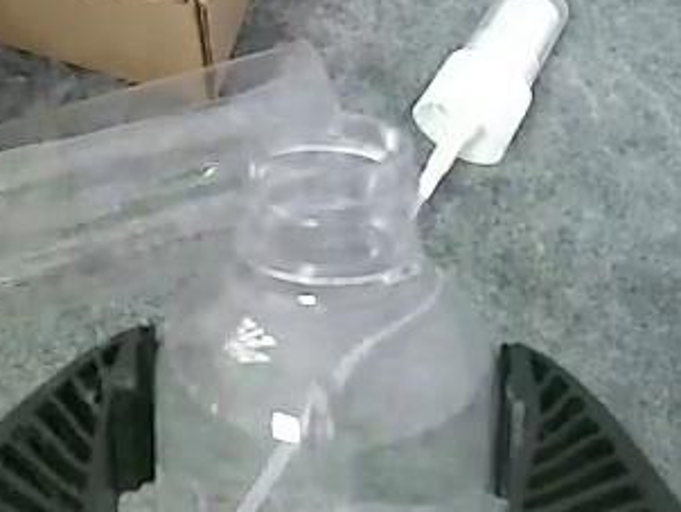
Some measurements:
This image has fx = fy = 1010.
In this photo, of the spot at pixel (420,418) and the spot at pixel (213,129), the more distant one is the spot at pixel (213,129).
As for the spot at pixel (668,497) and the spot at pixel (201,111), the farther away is the spot at pixel (201,111).
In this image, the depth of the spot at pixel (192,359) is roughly 129 mm.
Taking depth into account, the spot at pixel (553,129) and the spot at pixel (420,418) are 142 mm apart.
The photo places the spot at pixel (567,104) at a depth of 254 mm.
